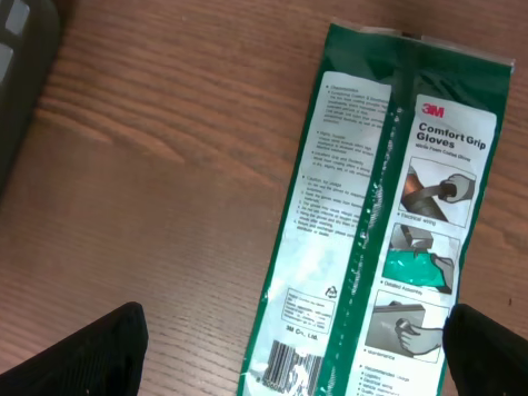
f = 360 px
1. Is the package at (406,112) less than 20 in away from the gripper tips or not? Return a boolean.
True
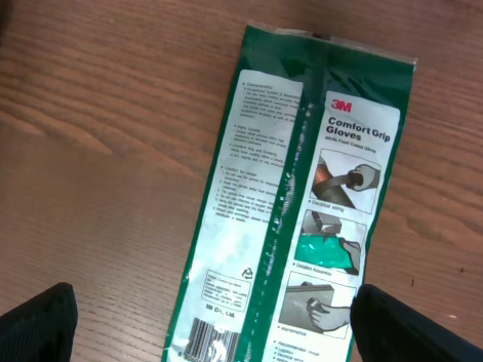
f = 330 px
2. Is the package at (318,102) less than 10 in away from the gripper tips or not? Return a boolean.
True
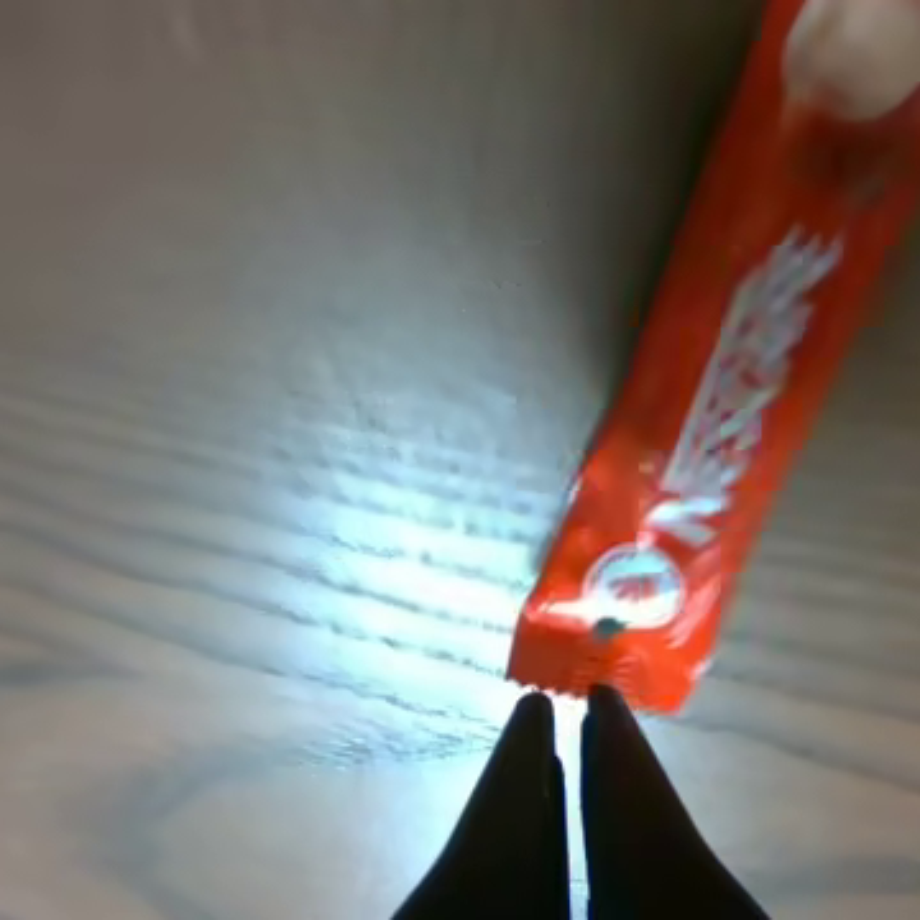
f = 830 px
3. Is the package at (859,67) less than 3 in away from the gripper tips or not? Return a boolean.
False
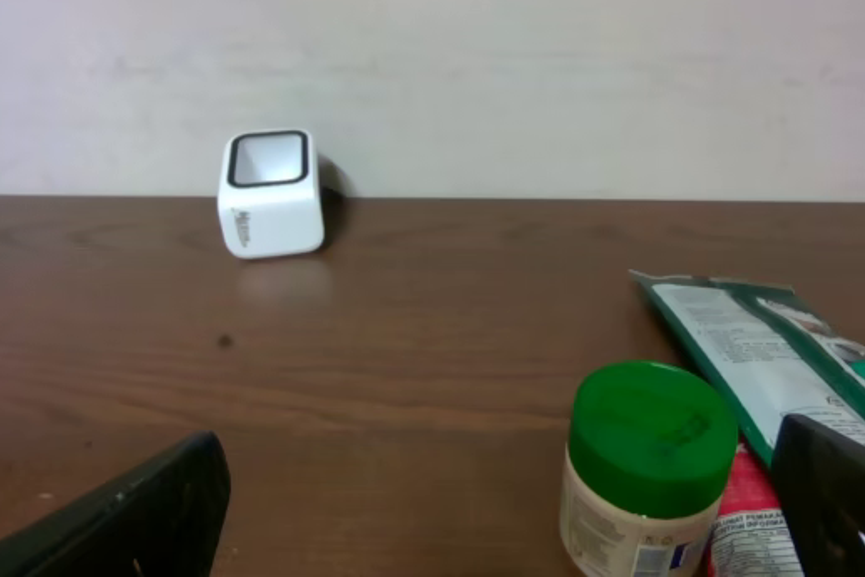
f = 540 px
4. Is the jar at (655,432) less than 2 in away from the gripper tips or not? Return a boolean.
False
